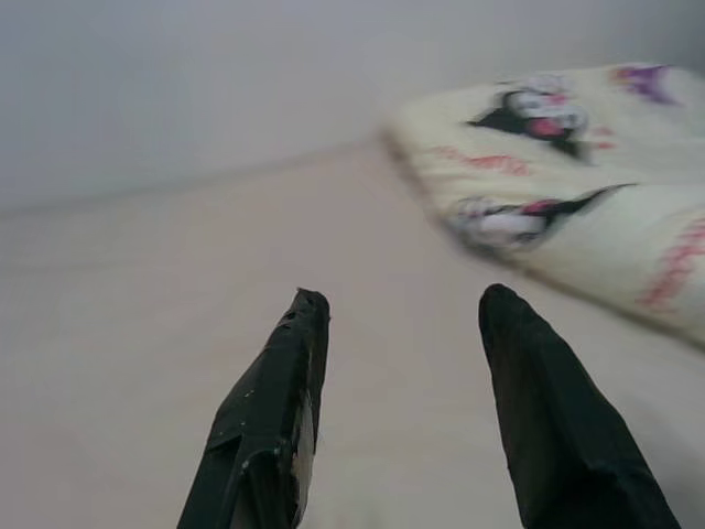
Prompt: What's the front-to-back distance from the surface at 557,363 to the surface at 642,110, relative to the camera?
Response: 761 millimeters.

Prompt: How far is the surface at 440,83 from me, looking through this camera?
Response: 900 millimeters.

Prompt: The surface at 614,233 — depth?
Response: 511 millimeters.

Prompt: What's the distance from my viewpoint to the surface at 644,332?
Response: 518 millimeters.

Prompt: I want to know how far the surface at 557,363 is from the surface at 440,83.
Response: 918 millimeters.

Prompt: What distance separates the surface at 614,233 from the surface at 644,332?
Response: 122 millimeters.

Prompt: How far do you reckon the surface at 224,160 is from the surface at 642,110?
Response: 800 millimeters.

